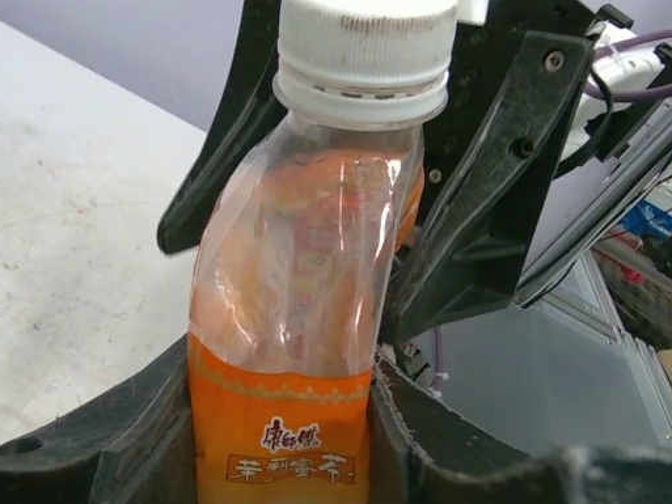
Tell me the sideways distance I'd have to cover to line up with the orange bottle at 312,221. About 0.007 meters to the right.
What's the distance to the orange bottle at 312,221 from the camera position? I'd say 0.108 meters.
